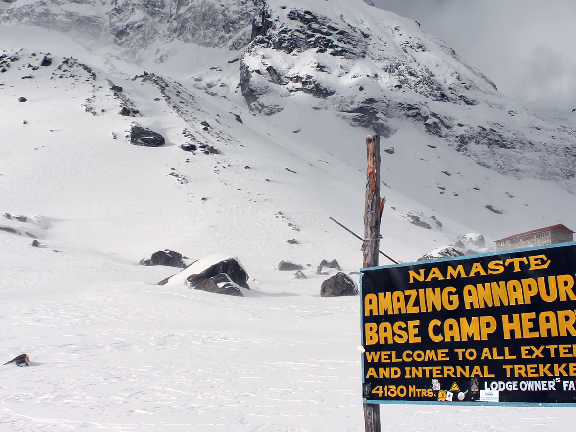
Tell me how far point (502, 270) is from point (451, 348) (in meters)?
0.80

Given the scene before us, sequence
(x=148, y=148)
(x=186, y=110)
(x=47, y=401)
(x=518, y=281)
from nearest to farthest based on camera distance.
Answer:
(x=518, y=281) < (x=47, y=401) < (x=148, y=148) < (x=186, y=110)

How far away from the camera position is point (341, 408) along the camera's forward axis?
21.7 ft

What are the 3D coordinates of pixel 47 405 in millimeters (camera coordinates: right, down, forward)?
(-3406, 2677, 6415)

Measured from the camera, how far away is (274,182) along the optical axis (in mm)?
46087

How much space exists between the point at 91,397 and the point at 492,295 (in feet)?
18.8

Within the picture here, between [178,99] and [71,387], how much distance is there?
65.2 metres

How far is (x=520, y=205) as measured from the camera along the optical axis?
71992mm

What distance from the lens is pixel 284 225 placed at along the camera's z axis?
36.8m

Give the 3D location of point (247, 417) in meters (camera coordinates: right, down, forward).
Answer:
(-0.54, 2.64, 6.20)

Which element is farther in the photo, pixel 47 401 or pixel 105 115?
pixel 105 115

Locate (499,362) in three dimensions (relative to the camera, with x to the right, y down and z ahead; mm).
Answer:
(1733, 1218, 4132)

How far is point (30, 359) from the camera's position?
8904 mm

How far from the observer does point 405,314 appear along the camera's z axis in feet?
15.0

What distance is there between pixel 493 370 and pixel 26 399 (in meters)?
6.20

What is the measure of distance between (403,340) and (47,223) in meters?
33.5

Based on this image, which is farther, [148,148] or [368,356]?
[148,148]

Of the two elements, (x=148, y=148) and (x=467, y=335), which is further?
(x=148, y=148)

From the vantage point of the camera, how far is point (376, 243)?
16.6ft

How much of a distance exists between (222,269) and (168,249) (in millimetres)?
11677

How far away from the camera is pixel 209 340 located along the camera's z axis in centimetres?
1143

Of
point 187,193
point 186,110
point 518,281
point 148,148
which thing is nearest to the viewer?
point 518,281

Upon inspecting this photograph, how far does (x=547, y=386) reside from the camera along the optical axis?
3970mm
